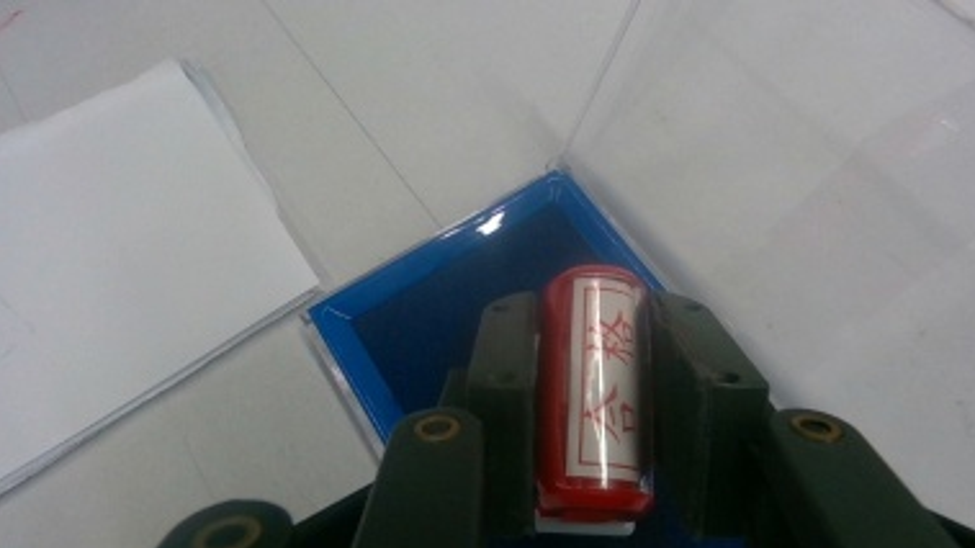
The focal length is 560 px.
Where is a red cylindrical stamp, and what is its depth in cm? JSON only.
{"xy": [592, 402], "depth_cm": 9.1}
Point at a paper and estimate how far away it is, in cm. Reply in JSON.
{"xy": [150, 261], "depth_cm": 16.6}
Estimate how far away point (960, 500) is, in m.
0.148
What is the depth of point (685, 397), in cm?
7.9
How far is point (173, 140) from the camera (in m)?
0.184
